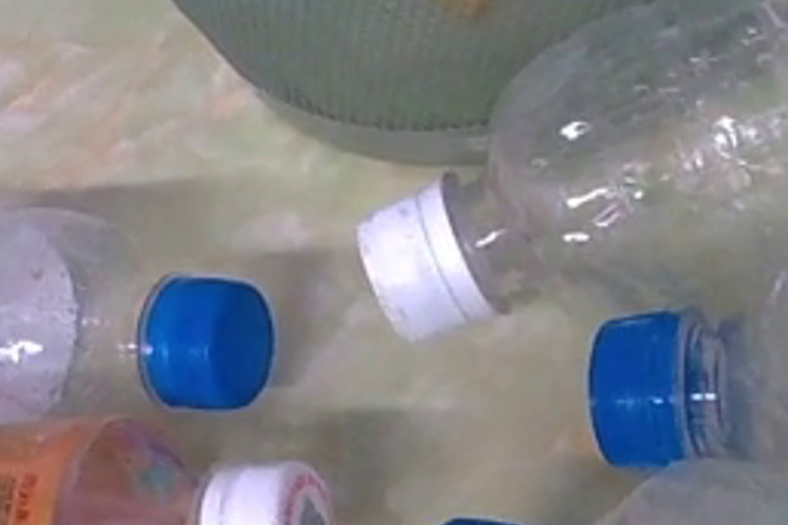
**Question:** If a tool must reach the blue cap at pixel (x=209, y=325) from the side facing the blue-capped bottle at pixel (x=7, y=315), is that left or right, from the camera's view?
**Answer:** left

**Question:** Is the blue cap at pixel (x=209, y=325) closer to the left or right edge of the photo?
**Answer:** left

